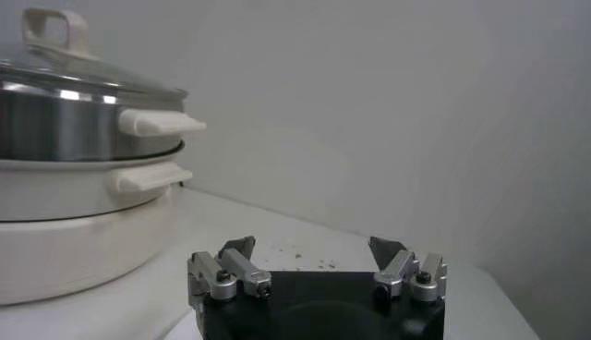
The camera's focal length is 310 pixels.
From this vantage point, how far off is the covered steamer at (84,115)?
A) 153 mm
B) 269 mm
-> B
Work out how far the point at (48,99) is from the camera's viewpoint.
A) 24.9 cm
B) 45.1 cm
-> A
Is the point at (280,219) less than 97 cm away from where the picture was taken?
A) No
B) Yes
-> B
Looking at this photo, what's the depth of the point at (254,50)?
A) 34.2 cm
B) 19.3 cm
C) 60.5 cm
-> C
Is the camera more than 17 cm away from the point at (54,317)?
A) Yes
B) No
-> A
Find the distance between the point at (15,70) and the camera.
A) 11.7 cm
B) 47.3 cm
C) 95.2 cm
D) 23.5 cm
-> D
